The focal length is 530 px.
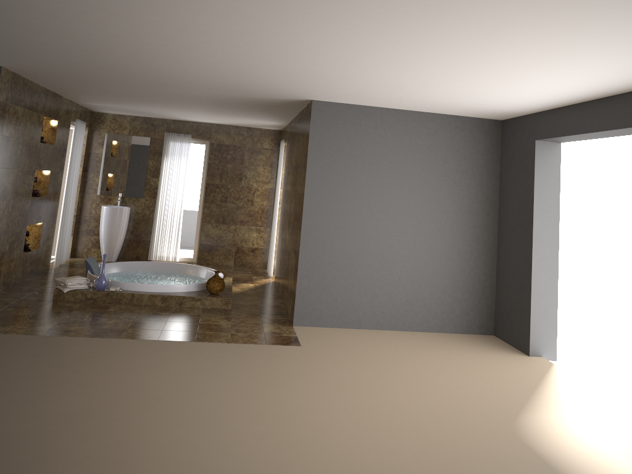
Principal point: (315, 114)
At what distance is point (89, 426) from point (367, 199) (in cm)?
362

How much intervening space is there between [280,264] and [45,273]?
10.8ft

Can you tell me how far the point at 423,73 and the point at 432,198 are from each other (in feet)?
7.60

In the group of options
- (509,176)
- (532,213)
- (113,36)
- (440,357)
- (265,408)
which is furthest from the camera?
(509,176)

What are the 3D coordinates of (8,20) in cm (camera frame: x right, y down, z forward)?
(-219, -67, 380)

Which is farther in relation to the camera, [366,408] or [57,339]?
[57,339]

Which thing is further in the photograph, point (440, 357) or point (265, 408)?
point (440, 357)

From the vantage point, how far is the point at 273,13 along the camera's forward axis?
314cm

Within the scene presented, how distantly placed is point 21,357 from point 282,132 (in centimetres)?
591

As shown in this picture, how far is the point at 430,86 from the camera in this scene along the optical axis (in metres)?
4.82

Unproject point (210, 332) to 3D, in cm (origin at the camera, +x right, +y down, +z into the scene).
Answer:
(-104, 216, 527)

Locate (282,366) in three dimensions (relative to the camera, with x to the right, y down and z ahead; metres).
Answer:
(-0.28, 2.12, 4.49)

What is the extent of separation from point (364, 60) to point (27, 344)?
3680mm

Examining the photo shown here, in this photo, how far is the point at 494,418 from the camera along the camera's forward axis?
3769 mm

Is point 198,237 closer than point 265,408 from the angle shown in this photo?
No

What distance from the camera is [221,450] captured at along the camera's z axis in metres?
3.00

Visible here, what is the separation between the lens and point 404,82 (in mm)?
4762

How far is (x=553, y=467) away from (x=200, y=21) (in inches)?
135

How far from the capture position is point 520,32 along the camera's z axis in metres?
3.11

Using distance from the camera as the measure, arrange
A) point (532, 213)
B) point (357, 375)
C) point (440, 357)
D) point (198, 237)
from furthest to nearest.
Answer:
point (198, 237) → point (532, 213) → point (440, 357) → point (357, 375)

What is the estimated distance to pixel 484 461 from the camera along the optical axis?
314cm

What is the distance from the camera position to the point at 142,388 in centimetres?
378

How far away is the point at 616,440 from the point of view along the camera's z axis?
358cm
